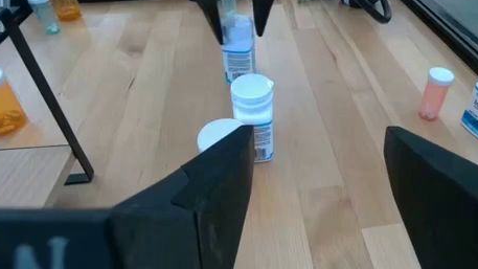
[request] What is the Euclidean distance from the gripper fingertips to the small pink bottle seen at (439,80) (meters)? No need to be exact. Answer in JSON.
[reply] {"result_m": 0.31}
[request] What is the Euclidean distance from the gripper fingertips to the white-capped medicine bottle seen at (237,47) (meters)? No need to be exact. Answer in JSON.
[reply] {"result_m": 0.33}
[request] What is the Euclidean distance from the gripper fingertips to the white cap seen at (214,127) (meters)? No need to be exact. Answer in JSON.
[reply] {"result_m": 0.21}
